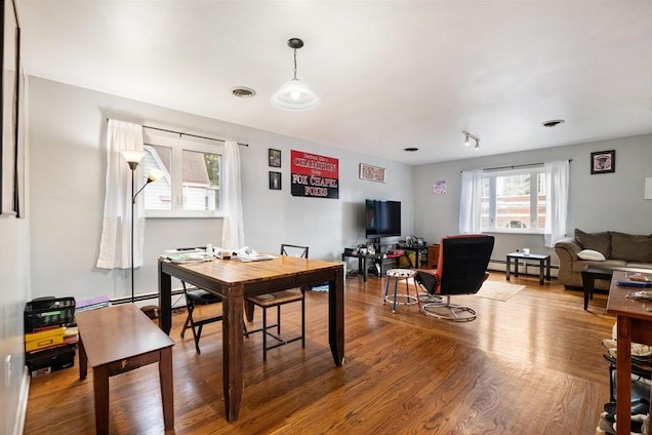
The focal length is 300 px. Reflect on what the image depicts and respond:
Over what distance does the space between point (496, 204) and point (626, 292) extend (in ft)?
16.7

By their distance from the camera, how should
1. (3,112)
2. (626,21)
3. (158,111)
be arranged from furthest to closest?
(158,111) → (626,21) → (3,112)

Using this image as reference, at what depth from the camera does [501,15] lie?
1.91m

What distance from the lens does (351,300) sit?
13.8 feet

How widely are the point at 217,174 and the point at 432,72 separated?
9.39 ft

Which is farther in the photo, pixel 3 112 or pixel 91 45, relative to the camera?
pixel 91 45

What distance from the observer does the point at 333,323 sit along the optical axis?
2297mm

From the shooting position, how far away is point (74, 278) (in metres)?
2.99

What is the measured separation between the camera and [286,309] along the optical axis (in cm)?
379

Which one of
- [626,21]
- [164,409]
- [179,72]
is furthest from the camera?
[179,72]

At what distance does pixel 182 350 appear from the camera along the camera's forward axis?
2592mm

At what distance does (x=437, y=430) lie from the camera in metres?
1.65

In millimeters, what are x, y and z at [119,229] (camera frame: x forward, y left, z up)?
(3187, 2174, -124)

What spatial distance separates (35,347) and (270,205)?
115 inches

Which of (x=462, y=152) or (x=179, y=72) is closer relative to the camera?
(x=179, y=72)

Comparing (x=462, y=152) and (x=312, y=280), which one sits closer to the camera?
(x=312, y=280)

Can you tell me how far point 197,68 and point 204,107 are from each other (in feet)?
3.28

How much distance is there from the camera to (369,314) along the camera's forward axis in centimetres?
357

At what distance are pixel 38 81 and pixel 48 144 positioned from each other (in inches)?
22.3

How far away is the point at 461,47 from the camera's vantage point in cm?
227

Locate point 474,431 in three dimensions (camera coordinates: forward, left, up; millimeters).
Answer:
(1636, -800, -1155)

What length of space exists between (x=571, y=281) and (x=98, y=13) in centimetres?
632

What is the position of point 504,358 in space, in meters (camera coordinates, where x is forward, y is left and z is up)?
(2.47, -1.46, -1.15)
